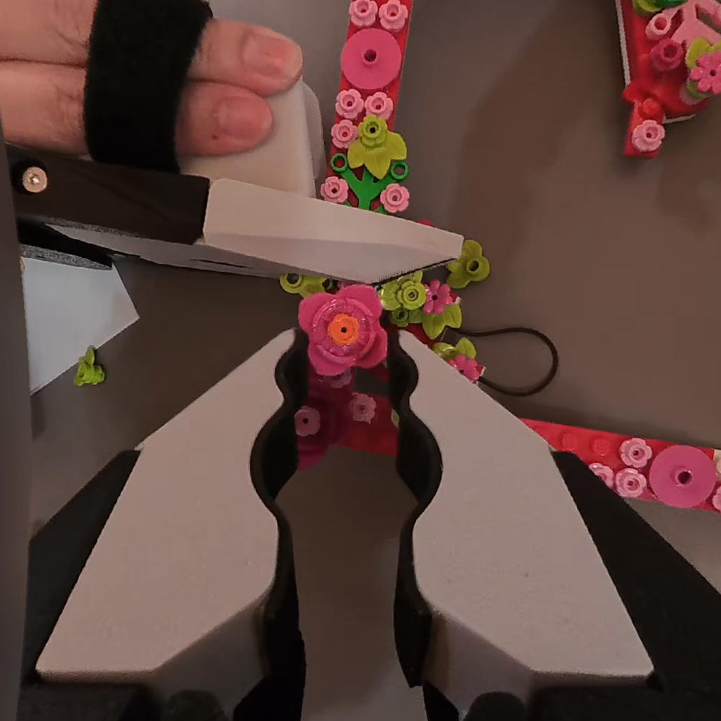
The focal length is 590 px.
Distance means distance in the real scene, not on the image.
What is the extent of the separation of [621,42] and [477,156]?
4.6 centimetres

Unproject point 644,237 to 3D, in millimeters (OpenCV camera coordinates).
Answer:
(80, -34, 170)

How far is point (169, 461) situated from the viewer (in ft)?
0.30

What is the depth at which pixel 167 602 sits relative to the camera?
69mm

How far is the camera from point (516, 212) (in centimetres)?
18.2

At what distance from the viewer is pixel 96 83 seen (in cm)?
13.4

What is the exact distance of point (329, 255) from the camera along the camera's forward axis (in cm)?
14.6

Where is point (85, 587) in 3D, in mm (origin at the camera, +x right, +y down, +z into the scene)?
(-34, 28, 71)

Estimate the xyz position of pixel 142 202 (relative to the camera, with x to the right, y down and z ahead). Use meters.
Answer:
(-0.049, -0.035, 0.134)

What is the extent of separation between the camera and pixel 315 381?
0.15 m

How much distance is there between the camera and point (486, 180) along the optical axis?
0.607 feet

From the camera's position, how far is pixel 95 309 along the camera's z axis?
0.23m

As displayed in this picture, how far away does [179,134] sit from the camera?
5.69 inches
